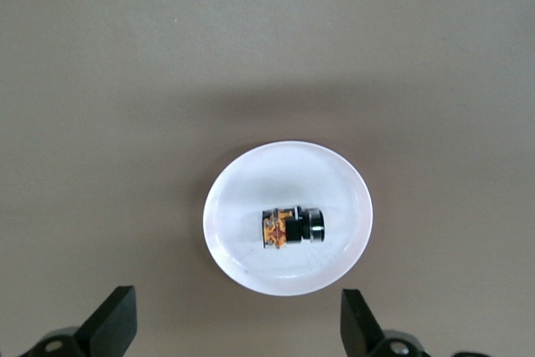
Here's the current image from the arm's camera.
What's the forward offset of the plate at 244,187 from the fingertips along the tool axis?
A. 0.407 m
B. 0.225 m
B. 0.225 m
